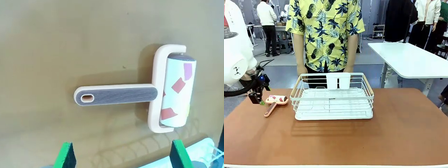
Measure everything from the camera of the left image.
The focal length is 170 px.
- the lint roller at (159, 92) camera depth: 0.237 m
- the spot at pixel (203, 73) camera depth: 0.289 m
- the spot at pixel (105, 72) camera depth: 0.232 m
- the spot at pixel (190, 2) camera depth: 0.243 m
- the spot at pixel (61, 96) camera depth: 0.221 m
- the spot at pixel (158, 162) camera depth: 0.302 m
